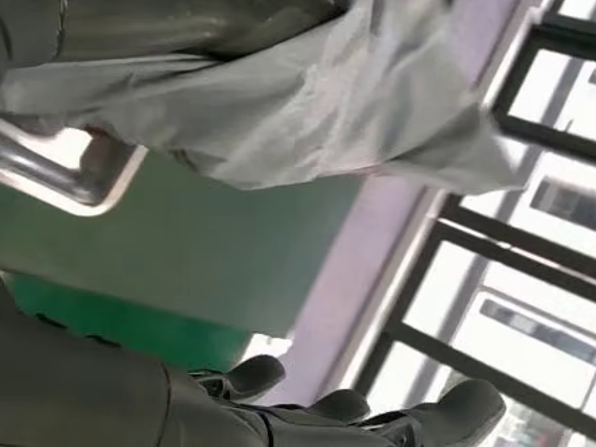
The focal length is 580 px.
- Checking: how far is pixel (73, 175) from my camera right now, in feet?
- approx. 1.0 ft
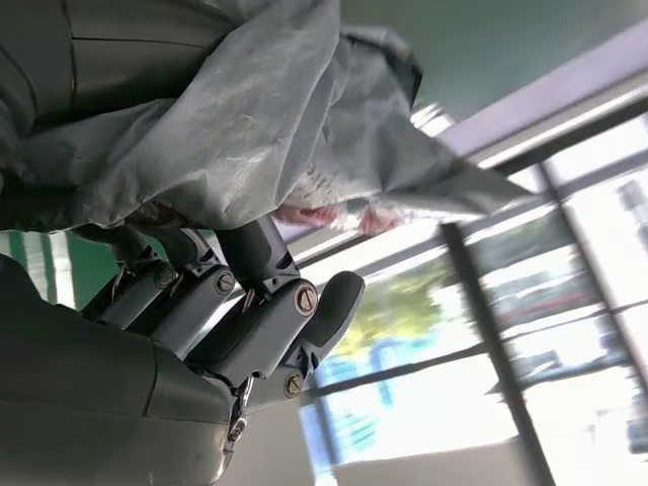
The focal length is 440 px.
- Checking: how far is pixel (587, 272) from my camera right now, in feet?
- approx. 8.6 ft
